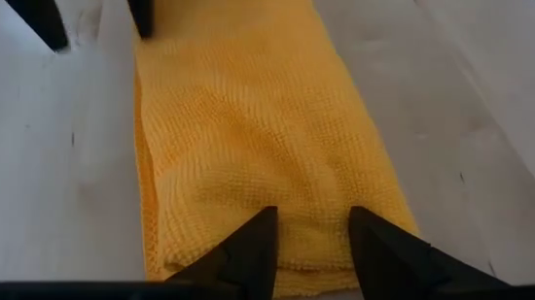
What's the approach distance from the fingertips to the cloth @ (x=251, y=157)? Use cm.
1.5
sideways and vertical correction to aim the gripper at the cloth? Use cm. Use signs: + is left and up.
2.5, 1.9
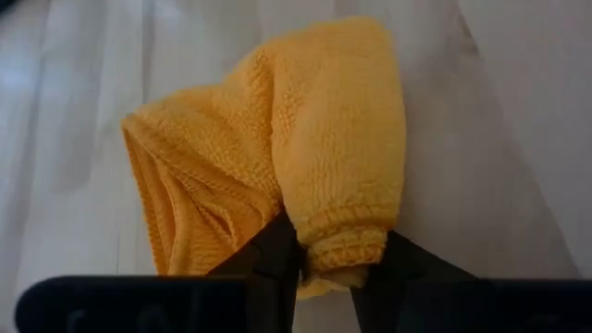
sideways and vertical correction to aim the gripper at the small soft orange microfiber towel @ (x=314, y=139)? Use cm. Positive means left and up.
0.5, 3.5
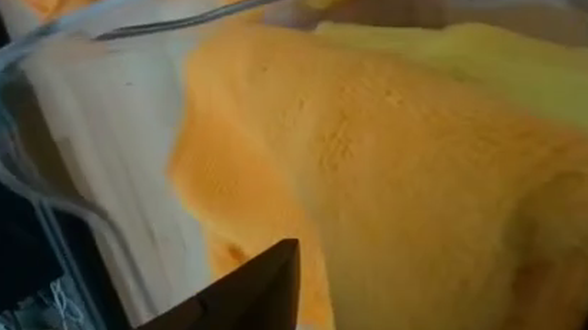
sideways and vertical correction to aim the gripper at the orange cloth @ (x=445, y=210)? Use cm. Count left and up as positive.
-0.4, 2.4
